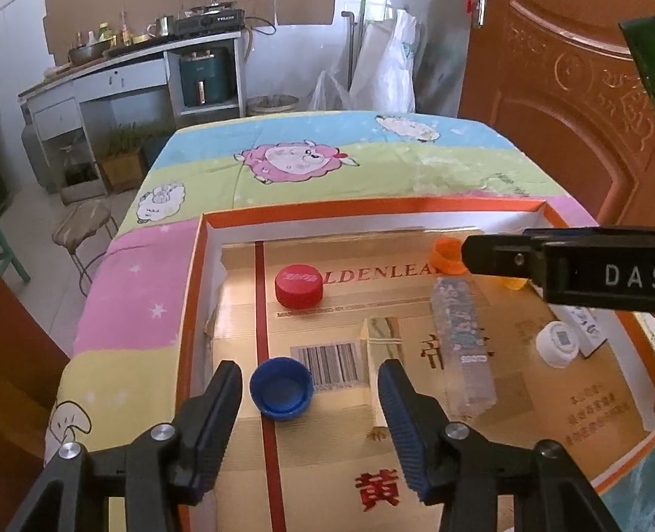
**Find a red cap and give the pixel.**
(297, 286)

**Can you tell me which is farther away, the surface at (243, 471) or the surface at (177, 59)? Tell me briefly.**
The surface at (177, 59) is farther.

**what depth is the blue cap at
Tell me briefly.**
Somewhere near 14.9 cm.

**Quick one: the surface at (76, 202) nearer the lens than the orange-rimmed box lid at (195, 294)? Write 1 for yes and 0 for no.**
0

